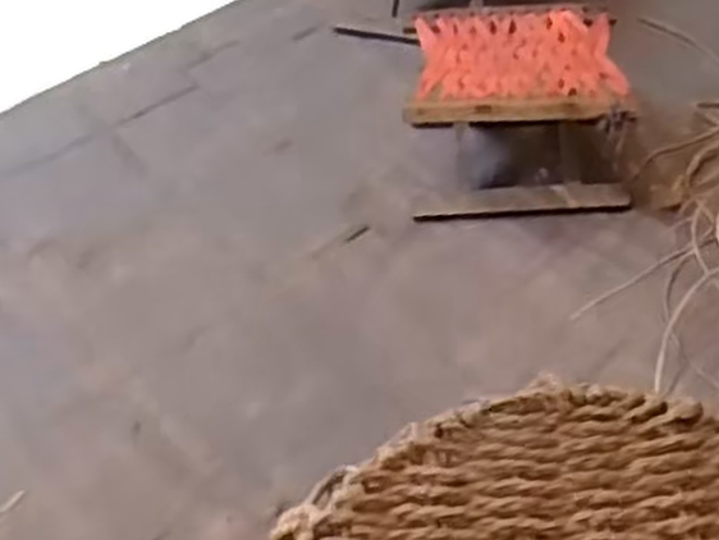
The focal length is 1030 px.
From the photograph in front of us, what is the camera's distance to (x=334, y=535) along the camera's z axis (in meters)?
0.377

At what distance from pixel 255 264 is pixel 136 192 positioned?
0.230 metres

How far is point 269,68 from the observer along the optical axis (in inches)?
63.19

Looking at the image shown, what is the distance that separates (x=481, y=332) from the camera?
3.989ft

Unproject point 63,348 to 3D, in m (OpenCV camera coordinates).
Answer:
(-0.349, 0.091, 1.277)

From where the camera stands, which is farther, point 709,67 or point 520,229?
point 709,67

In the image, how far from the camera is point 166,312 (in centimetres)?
130.3

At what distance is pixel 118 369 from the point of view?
1.249 metres

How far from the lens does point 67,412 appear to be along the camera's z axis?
1.206m

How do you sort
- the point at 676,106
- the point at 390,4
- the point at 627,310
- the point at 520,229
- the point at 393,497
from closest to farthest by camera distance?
1. the point at 393,497
2. the point at 627,310
3. the point at 520,229
4. the point at 676,106
5. the point at 390,4

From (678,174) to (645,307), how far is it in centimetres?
28.1

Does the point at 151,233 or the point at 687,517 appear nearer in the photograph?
the point at 687,517

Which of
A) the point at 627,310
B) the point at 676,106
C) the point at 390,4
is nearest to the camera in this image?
the point at 627,310

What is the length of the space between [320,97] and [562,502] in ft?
3.897

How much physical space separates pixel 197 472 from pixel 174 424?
8.3 cm

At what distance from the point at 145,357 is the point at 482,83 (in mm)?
524

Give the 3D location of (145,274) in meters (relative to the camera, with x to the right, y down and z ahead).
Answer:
(-0.270, 0.004, 1.345)

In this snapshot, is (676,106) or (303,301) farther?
(676,106)

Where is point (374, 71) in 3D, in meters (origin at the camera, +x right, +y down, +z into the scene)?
(0.023, -0.309, 1.583)

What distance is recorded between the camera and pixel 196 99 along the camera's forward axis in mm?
1577

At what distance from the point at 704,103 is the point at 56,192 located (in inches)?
37.54

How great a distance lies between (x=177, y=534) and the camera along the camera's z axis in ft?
3.461

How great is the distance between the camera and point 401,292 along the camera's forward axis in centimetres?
127.3
